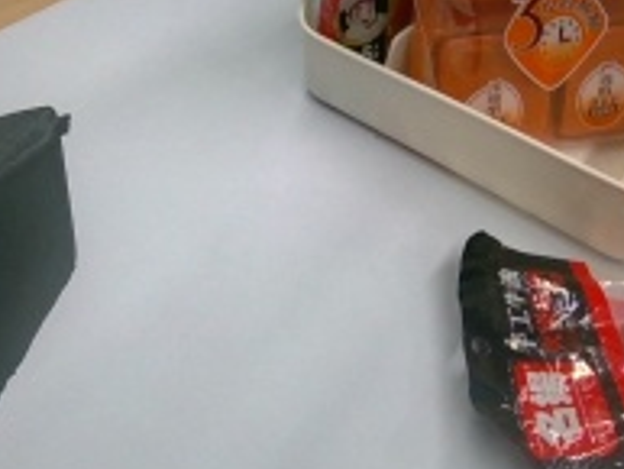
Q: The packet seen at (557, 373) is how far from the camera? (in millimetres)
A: 287 mm
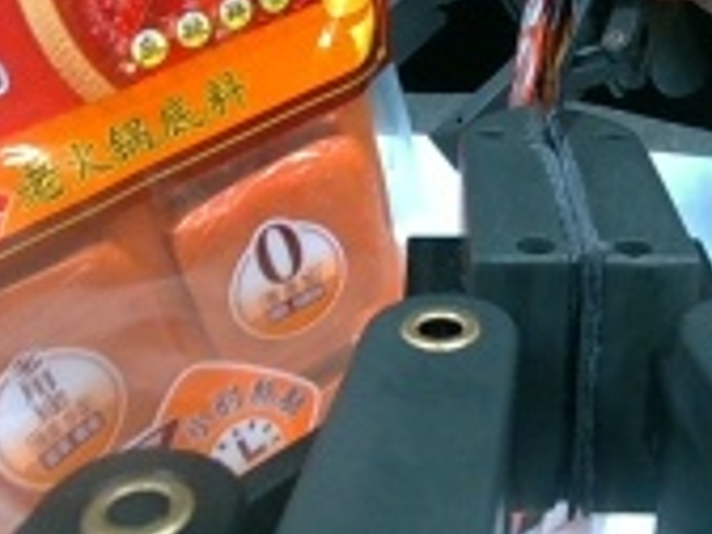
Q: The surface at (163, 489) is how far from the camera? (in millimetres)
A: 66 mm
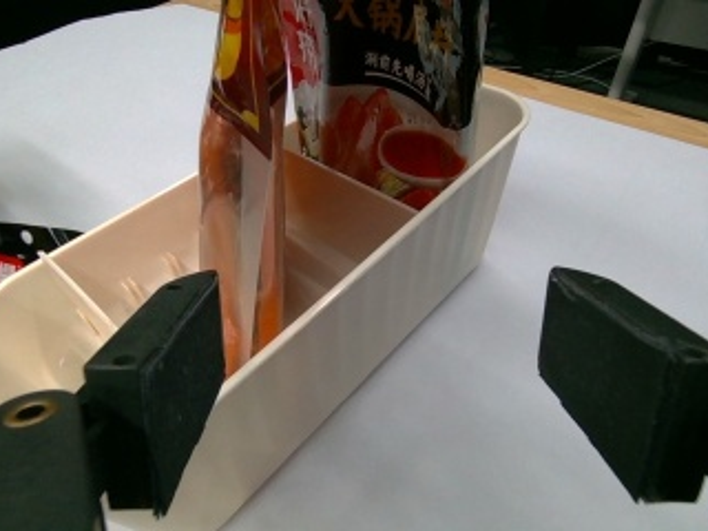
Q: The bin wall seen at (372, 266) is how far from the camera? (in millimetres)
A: 157 mm
